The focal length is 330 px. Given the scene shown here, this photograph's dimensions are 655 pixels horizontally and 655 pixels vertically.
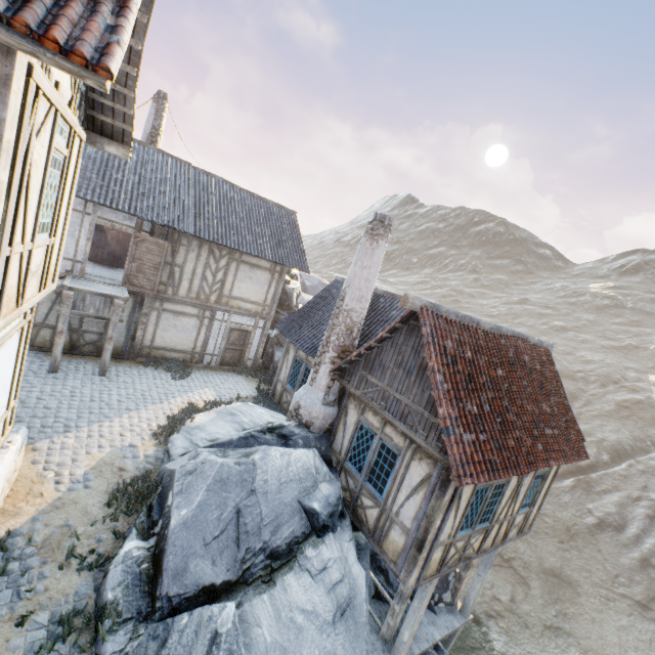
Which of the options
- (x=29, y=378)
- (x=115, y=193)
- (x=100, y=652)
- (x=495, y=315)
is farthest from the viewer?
(x=495, y=315)

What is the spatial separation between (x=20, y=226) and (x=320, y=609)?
25.2ft

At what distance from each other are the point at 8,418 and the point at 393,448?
321 inches

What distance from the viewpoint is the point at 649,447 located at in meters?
30.9

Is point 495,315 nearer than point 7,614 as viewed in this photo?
No

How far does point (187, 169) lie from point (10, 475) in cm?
1359

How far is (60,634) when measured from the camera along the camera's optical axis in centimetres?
463

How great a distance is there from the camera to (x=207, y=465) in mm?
6910

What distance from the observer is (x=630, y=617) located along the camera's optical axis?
61.4ft

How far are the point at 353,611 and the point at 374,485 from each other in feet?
8.60

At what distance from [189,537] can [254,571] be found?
4.69 ft

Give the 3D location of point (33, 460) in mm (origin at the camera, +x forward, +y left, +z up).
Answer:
(7363, 6615, -2980)

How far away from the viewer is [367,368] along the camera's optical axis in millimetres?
9023

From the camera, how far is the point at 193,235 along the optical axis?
523 inches

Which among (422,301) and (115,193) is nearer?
(422,301)

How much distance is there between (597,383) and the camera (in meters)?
40.4

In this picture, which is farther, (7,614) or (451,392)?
(451,392)

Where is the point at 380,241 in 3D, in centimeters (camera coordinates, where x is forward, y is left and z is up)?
(951, -153, 251)

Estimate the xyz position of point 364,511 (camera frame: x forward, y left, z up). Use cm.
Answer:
(845, -96, -474)

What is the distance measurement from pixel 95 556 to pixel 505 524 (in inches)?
393

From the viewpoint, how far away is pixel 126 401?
10.8 metres

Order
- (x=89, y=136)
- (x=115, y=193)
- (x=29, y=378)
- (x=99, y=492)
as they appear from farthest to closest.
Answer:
(x=115, y=193) > (x=29, y=378) > (x=99, y=492) > (x=89, y=136)

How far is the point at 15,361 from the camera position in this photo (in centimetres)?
599
